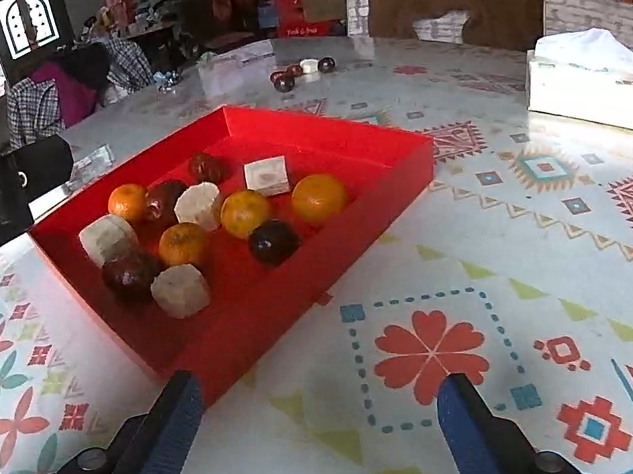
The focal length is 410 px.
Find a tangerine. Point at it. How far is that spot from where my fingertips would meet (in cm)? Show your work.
Where the fingertips would meet: pixel (321, 382), depth ≈ 12.9 cm
Tangerine: pixel (244, 209), depth ≈ 25.2 cm
Ahead = object depth - fingertip depth = 25.2 - 12.9 = 12.3 cm
Right of the fingertips ≈ -4.7 cm
Down from the fingertips ≈ -7.3 cm
Straight-line distance = √(ahead² + right² + down²) = √(12.3² + (-4.7)² + (-7.3)²) = 15.1 cm
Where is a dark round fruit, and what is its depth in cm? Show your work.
Pixel: (274, 240)
Opposite edges: (255, 257), (291, 227)
Size in pixels = √((291 - 255)² + (257 - 227)²) = 47 px
Physical size ≈ 2.7 cm
Distance from the camera = focal length × physical size / size in pixels = 410 × 2.7 / 47 = 23.6 cm
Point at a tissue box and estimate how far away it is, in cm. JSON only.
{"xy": [610, 97], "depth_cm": 32.1}
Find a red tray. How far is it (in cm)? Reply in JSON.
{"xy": [251, 137], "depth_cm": 39.8}
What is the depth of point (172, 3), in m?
2.933
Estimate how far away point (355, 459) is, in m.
0.153
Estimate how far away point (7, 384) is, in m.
0.205
